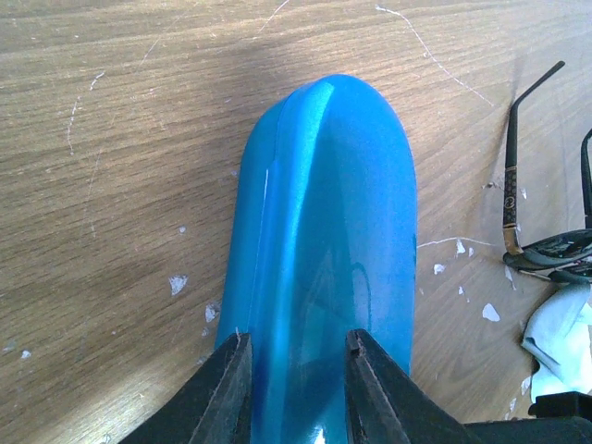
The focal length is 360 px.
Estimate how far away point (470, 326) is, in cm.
20.9
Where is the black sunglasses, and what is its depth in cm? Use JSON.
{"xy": [511, 175], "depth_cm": 22.5}
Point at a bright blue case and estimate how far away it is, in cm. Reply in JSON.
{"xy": [324, 231], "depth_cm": 10.1}
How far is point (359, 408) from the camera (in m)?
0.077
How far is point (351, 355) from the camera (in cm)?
8.2
